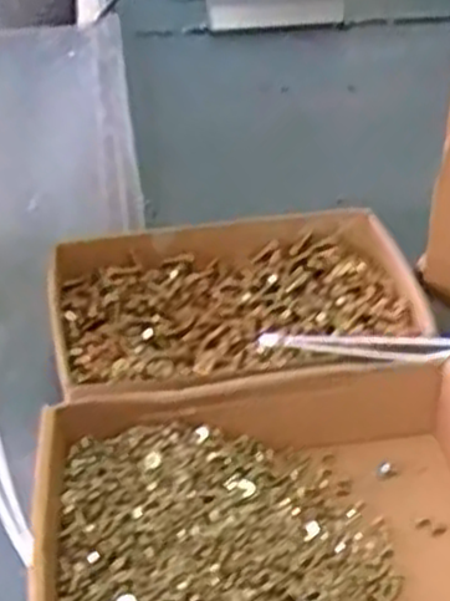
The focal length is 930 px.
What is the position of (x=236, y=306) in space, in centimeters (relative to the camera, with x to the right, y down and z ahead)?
(0.8, 0.4, 58.1)

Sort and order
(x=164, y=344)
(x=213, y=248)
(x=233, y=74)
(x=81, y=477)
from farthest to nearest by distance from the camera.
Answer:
(x=233, y=74), (x=213, y=248), (x=164, y=344), (x=81, y=477)

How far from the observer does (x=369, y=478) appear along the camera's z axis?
0.47m

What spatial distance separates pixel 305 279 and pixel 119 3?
494 millimetres

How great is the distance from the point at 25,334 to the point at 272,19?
46.2cm

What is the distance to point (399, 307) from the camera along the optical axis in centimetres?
54.6

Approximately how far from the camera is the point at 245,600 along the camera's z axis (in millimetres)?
395

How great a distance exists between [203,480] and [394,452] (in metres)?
0.11

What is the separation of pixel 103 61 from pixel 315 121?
211 mm

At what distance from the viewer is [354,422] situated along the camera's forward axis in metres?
0.48

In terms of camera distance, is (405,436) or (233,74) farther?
(233,74)

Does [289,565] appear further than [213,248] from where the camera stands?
No

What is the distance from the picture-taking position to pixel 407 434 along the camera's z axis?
19.26 inches

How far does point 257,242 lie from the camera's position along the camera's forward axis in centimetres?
60.7

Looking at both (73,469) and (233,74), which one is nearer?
(73,469)

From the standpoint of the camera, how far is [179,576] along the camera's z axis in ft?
1.31

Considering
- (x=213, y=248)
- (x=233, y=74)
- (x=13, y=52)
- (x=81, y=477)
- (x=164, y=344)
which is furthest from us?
(x=13, y=52)

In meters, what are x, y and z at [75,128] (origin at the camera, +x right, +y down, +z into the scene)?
(-0.122, -0.139, 0.795)

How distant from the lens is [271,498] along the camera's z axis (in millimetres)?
456

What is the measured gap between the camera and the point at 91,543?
421 mm

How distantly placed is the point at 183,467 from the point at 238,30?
1.954 ft

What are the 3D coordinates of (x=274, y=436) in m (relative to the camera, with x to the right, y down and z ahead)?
(0.026, 0.072, 0.487)

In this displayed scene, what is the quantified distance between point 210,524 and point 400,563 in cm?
9.4
